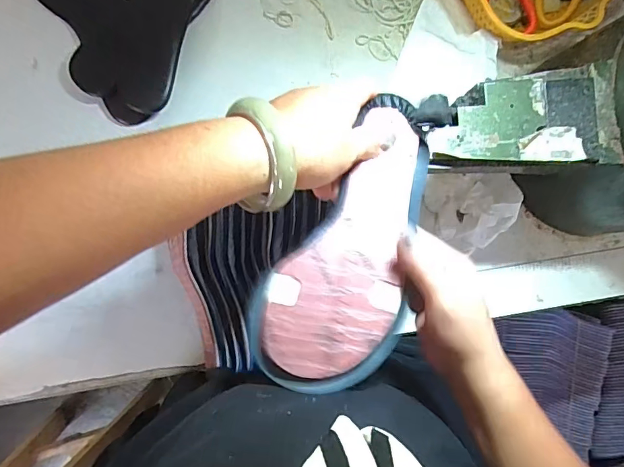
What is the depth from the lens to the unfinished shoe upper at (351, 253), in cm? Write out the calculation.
Edge pixels: (413, 107), (258, 367)
Physical size parallel to the image plane ≈ 23.2 cm
Size in the image = √((413 - 258)² + (367 - 107)²) = 303 px
Focal length ≈ 450 px
Depth = focal length · physical size / size in the image = 450 · 23.2 / 303 = 34.5 cm
